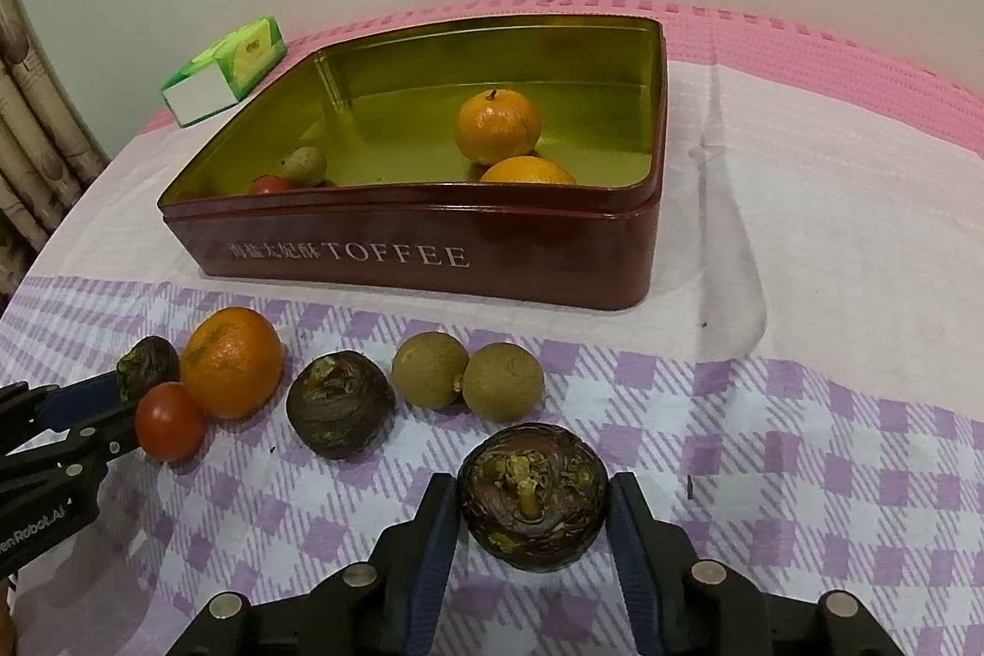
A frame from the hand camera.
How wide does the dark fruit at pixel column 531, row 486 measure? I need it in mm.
Approx. 38 millimetres.
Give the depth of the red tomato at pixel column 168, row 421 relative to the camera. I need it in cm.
Approx. 13.2 centimetres.
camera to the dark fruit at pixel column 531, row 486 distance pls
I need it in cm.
Approx. 10.7 centimetres.
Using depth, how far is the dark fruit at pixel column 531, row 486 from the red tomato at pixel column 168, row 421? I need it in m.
Approx. 0.137 metres.
